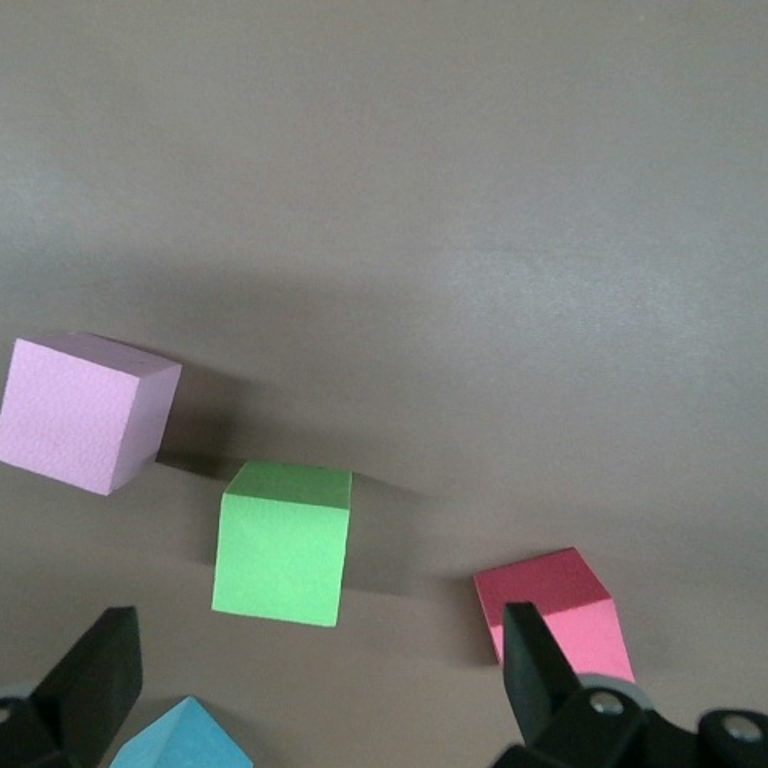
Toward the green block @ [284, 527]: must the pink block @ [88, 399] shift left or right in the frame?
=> Right.
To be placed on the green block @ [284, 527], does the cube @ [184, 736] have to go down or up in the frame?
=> Up.
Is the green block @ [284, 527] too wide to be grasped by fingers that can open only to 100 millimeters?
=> No.
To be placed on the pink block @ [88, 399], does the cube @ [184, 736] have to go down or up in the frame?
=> Up.
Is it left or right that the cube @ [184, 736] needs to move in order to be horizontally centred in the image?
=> Right.
